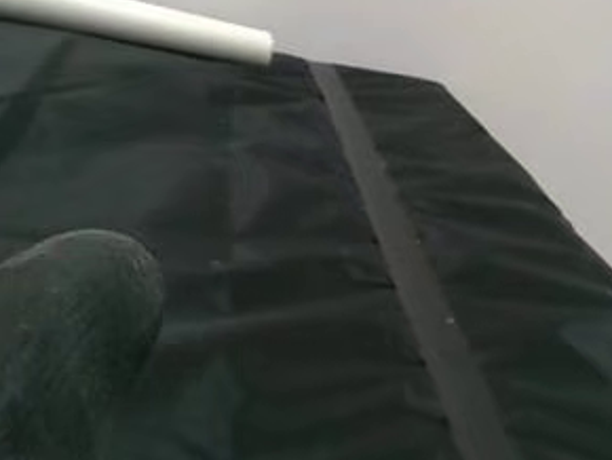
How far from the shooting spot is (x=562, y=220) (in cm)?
43.8

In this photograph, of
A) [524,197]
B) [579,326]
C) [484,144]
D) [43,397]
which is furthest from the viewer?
[484,144]

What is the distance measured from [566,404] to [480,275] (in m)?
0.082

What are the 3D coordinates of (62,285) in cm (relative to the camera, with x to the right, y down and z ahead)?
(-2.2, 0.5, 7.9)

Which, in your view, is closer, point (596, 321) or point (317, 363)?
point (317, 363)

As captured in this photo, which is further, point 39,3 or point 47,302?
point 39,3

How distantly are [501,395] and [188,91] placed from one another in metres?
0.278

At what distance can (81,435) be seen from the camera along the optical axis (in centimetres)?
7.7

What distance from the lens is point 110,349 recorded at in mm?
83

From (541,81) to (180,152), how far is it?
332 mm

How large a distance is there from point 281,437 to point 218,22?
0.380m

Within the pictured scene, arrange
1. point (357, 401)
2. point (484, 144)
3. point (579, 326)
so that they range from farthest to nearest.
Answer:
point (484, 144) > point (579, 326) > point (357, 401)

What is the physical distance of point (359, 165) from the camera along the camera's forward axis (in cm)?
44.7

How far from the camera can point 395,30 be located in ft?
1.985

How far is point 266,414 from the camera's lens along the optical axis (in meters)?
0.251

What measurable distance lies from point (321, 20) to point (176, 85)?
0.481ft

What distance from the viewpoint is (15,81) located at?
447 mm

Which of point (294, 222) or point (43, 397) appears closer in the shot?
point (43, 397)

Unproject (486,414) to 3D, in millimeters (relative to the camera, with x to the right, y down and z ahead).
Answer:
(57, 58, 276)

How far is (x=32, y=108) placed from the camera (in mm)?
416

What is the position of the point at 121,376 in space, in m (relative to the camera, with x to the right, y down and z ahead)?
(-0.018, 0.014, 0.087)

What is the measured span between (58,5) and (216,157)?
208mm

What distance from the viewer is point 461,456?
25.5 centimetres
